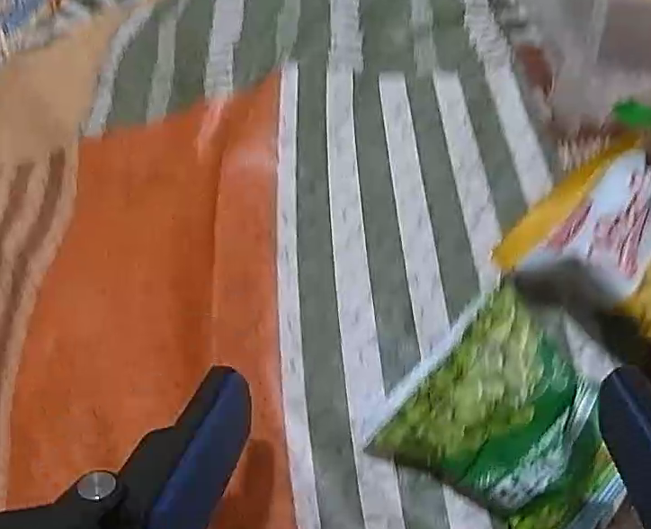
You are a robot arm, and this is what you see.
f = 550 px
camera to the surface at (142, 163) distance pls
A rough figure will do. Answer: 24 cm.
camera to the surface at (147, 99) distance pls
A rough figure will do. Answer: 26 cm.
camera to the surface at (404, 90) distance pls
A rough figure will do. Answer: 23 cm.
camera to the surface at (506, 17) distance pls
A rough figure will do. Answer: 25 cm.
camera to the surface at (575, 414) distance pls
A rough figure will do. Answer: 13 cm.
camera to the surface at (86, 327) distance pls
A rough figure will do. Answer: 19 cm.
